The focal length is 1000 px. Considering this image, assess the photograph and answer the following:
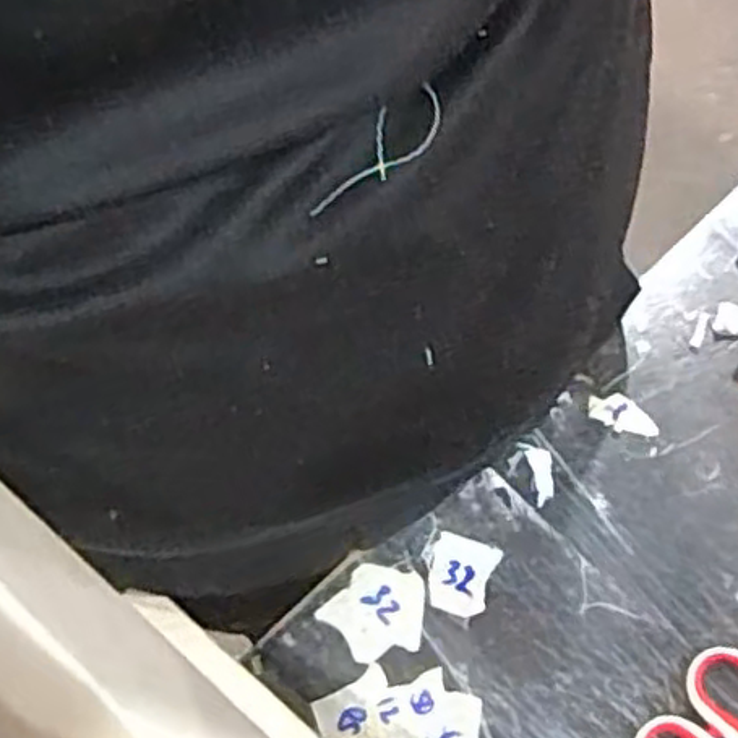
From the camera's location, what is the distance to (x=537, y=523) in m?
0.62

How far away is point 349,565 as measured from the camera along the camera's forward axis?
634mm

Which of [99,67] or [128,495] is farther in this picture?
[128,495]

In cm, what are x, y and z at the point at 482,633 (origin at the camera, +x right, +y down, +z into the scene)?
(7.0, 16.4, 60.7)

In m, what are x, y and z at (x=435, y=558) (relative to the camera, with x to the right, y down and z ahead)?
(0.043, 0.120, 0.628)

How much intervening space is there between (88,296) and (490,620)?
0.40 m

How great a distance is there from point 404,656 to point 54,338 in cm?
38.1

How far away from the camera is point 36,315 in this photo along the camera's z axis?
28.5 cm

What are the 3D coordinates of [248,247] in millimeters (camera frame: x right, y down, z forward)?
(-31, -32, 279)

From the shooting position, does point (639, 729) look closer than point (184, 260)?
No

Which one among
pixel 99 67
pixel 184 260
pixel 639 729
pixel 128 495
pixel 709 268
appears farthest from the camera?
pixel 709 268

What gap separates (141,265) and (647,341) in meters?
0.45

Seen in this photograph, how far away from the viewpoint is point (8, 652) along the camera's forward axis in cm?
21.1

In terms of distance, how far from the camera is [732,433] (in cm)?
62.3

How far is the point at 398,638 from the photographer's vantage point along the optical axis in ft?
2.01

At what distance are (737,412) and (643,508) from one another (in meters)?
0.09

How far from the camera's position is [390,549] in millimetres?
637

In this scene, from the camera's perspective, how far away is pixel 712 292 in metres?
0.67

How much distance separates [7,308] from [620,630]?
43.2cm

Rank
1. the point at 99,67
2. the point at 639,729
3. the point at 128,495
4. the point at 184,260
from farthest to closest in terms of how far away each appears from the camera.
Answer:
the point at 639,729 → the point at 128,495 → the point at 184,260 → the point at 99,67

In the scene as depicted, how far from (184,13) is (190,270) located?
7.4 centimetres

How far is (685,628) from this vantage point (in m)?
0.58

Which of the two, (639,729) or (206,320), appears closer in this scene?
(206,320)
